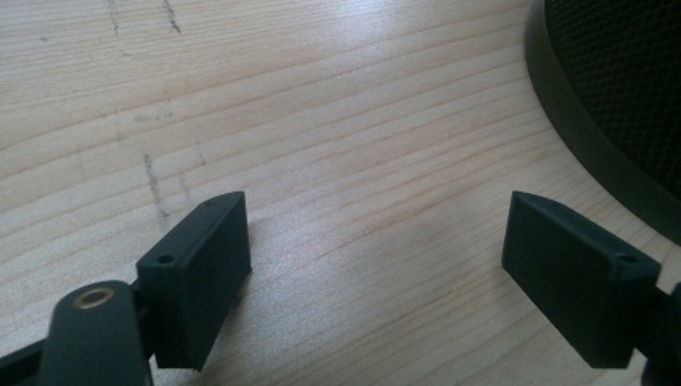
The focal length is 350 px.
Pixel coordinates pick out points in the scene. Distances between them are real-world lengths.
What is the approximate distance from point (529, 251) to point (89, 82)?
152 mm

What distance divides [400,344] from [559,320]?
0.043m

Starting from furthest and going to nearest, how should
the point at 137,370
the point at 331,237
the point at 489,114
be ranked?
the point at 489,114 > the point at 331,237 > the point at 137,370

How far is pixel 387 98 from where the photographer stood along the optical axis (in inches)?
5.48

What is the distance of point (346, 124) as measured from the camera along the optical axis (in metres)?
0.131

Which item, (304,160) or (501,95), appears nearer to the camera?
(304,160)

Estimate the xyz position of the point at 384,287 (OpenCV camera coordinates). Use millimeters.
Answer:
(14, 29, 108)

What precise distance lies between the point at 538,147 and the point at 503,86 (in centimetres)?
3.2

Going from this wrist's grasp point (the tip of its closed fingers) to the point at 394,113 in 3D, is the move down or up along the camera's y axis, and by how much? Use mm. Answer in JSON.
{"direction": "up", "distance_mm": 38}

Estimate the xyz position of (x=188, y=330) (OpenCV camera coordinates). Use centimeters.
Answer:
(-2.7, 2.4, 6.1)

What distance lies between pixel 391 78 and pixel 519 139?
5.8 cm

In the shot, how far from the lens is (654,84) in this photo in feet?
0.343

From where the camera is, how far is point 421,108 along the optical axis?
14.0 centimetres

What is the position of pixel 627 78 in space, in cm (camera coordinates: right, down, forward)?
(9.3, -3.7, 11.2)

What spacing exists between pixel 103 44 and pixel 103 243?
0.081 m

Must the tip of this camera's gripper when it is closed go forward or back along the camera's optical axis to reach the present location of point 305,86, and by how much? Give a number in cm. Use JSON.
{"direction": "forward", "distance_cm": 2.4}

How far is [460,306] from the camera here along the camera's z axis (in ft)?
0.357

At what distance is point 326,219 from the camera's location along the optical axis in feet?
0.377

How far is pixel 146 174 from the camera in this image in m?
0.113

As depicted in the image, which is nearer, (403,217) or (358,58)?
(403,217)

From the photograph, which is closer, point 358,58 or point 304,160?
point 304,160

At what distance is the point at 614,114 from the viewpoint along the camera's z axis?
119 millimetres

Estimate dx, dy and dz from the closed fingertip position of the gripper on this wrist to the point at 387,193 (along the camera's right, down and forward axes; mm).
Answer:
(6, -6, 9)

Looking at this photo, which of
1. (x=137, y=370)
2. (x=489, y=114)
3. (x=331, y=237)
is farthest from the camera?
(x=489, y=114)

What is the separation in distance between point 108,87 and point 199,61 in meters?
0.033

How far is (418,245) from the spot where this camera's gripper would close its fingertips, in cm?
1.9

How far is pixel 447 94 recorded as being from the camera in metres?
0.145
